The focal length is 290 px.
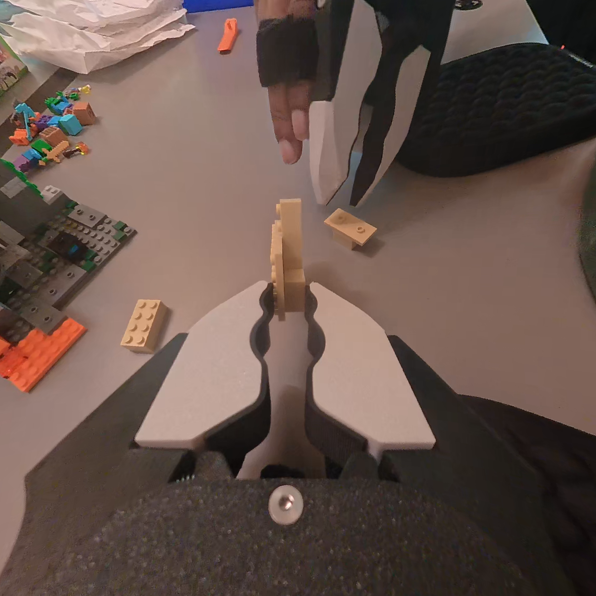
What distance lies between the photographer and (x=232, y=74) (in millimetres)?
351

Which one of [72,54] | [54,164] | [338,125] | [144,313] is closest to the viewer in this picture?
[338,125]

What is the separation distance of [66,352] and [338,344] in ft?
0.62

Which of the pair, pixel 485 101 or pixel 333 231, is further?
pixel 485 101

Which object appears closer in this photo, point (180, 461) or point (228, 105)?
point (180, 461)

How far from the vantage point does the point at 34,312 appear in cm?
19.2

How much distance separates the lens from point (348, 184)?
0.776 feet

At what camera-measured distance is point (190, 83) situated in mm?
352

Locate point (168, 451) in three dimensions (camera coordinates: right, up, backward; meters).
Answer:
(-0.027, -0.032, -0.059)

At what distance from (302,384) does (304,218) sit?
0.12m

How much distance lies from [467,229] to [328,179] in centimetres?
10.4

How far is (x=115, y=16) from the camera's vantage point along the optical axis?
384 mm

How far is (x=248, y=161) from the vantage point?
0.26 metres

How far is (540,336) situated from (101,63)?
1.837 ft

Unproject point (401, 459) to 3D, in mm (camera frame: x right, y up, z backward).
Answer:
(22, -34, -60)

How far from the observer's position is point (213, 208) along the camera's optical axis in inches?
9.38

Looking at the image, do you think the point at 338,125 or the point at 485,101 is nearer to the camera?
the point at 338,125

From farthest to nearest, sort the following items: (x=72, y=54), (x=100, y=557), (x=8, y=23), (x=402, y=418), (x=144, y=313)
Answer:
1. (x=8, y=23)
2. (x=72, y=54)
3. (x=144, y=313)
4. (x=402, y=418)
5. (x=100, y=557)

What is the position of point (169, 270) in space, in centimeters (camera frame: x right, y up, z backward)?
(-9.5, 2.0, -20.9)

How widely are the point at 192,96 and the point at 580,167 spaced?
37.4 cm

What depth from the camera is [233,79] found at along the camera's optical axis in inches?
13.58

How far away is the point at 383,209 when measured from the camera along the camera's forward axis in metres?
0.22

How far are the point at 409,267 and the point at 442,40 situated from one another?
133mm
